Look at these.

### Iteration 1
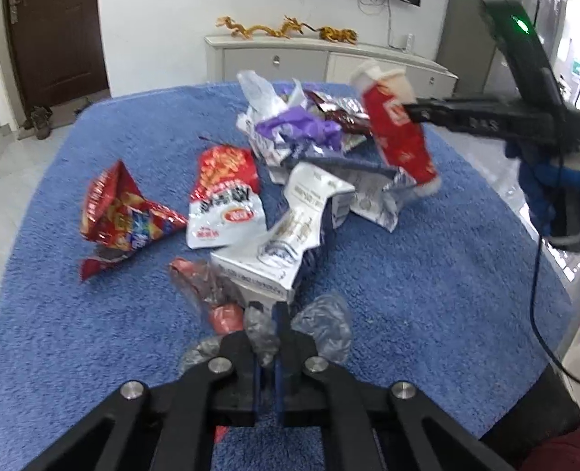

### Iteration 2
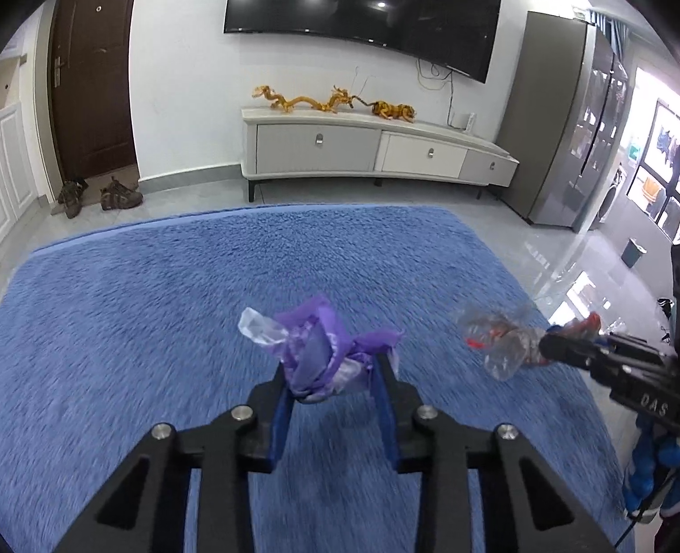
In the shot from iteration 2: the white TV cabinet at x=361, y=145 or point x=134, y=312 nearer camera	Point x=134, y=312.
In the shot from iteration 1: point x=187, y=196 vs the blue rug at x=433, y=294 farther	Point x=187, y=196.

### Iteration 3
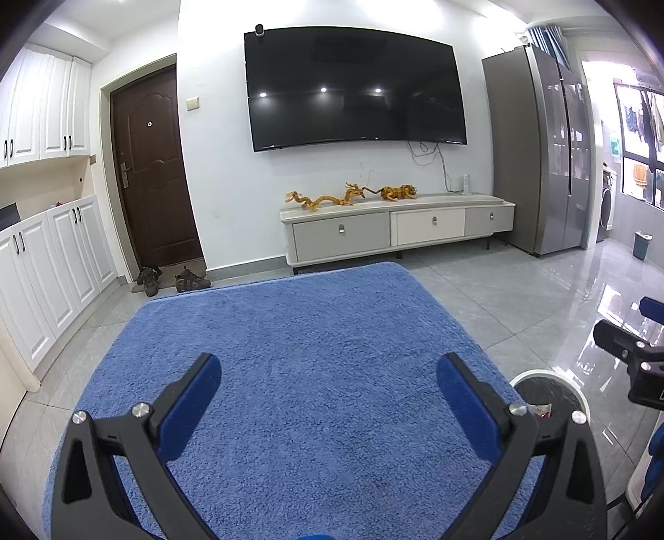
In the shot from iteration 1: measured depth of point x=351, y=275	22.6 cm.
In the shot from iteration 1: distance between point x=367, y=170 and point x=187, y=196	17.1 cm.
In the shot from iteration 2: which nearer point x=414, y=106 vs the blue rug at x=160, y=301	The blue rug at x=160, y=301.
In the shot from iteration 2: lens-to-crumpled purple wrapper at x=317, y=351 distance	9.3 cm.
